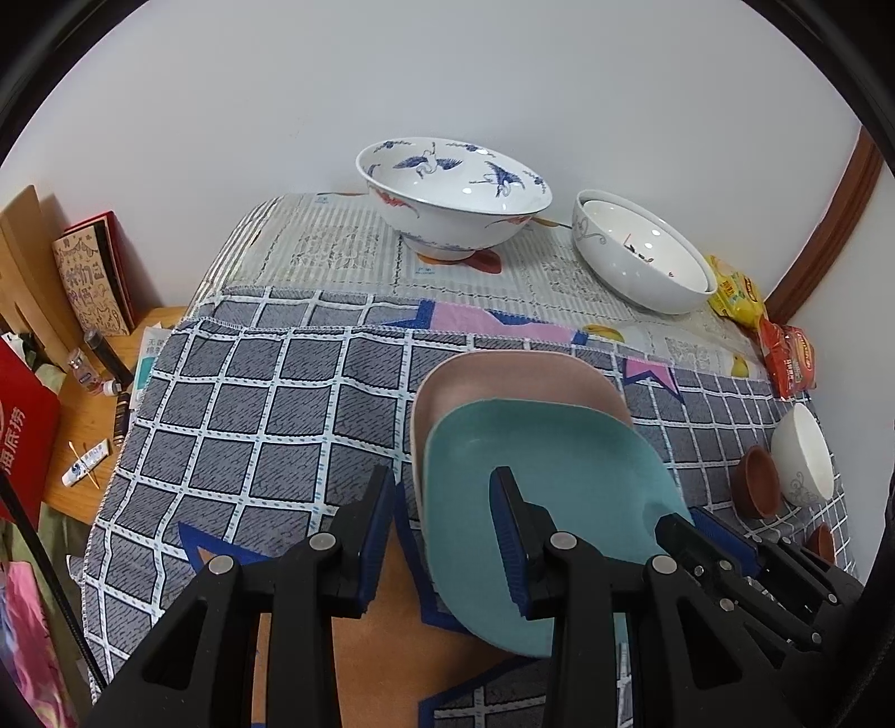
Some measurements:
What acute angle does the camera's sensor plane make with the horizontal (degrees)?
41
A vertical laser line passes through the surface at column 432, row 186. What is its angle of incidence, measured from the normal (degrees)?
48
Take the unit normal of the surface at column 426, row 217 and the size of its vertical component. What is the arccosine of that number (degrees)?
66
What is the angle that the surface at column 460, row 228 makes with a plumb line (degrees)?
24
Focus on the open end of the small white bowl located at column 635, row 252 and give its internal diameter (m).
0.189
